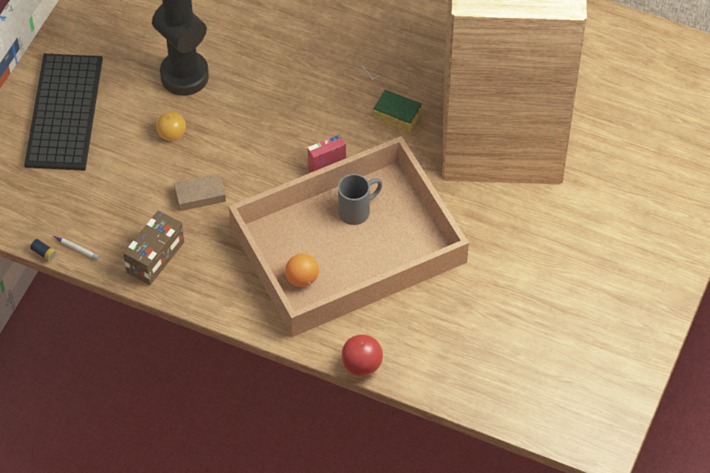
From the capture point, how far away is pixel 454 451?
496.3cm

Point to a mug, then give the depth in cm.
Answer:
[356,198], 446.6 cm

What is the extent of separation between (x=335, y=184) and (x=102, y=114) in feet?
1.776

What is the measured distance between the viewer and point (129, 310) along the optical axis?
5172 millimetres

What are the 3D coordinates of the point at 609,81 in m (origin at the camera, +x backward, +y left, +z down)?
(-4.648, -0.557, -0.339)

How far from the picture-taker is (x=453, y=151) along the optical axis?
4.414 metres

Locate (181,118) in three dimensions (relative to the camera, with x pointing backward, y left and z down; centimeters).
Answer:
(-453.4, 37.0, -25.1)

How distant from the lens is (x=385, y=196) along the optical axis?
4.477 m

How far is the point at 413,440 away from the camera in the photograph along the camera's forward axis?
195.97 inches

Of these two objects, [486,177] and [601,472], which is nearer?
[601,472]

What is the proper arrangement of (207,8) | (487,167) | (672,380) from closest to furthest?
(487,167), (207,8), (672,380)

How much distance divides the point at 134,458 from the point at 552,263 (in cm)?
117.4

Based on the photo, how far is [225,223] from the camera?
14.580ft

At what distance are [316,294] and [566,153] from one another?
595mm

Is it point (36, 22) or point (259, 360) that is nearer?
point (36, 22)

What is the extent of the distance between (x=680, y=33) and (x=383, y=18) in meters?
0.661

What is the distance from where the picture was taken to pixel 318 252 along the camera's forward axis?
14.440 ft

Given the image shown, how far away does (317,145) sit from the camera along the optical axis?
4.450 meters

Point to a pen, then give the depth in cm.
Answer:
[78, 247], 439.8 cm
